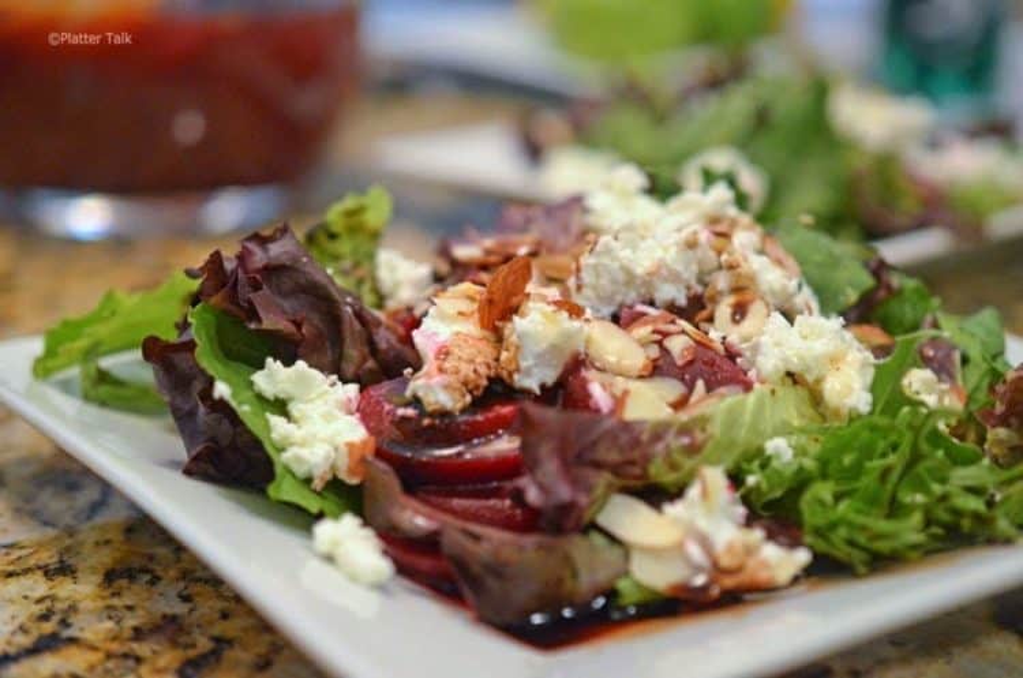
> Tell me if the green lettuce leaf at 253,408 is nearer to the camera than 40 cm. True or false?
False
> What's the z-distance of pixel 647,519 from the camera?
Roughly 47.3 cm
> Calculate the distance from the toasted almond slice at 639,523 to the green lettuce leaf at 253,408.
Roughly 8.9 cm
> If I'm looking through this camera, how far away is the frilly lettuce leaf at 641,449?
Roughly 47.8 cm
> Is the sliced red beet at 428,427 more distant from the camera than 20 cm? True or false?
True
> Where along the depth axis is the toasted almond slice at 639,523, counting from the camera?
Roughly 47.3 cm
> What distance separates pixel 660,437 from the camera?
Roughly 48.1 cm
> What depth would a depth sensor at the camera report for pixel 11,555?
Roughly 53.5 cm
